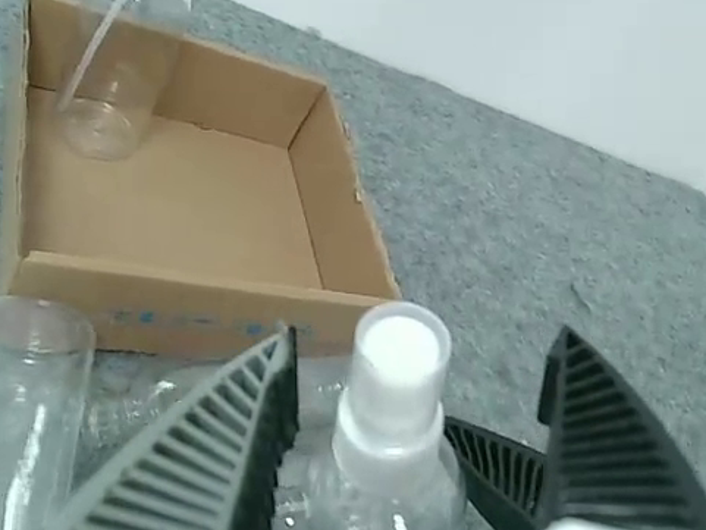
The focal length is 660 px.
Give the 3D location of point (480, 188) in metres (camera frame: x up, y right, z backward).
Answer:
(0.068, 0.114, -0.586)

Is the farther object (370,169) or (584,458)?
(370,169)

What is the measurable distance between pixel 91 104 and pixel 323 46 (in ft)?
0.868

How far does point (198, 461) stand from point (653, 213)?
2.381ft

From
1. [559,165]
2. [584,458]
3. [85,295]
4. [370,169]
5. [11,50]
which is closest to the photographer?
[584,458]

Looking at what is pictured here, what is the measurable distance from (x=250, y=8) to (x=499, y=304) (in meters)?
0.324

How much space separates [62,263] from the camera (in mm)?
268

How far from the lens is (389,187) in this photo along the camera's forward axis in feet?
1.681

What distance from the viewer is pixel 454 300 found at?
18.46 inches

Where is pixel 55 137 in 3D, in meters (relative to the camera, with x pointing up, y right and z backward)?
(0.074, -0.173, -0.393)

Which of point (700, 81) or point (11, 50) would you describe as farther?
point (700, 81)

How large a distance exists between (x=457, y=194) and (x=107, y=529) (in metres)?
0.500

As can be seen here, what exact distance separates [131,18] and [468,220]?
0.302 meters

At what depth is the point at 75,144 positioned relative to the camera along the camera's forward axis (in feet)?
1.291

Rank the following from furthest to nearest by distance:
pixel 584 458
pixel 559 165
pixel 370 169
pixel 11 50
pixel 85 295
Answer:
pixel 559 165
pixel 370 169
pixel 11 50
pixel 85 295
pixel 584 458

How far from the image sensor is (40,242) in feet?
1.113

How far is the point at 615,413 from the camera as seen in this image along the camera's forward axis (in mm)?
96

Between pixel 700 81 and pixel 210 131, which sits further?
pixel 700 81

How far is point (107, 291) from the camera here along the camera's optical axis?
0.285 m

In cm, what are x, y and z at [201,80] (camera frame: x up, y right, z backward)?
(11.7, -9.5, -42.3)

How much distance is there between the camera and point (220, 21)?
1.761 ft

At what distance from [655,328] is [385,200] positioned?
276 mm

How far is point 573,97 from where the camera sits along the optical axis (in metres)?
0.694
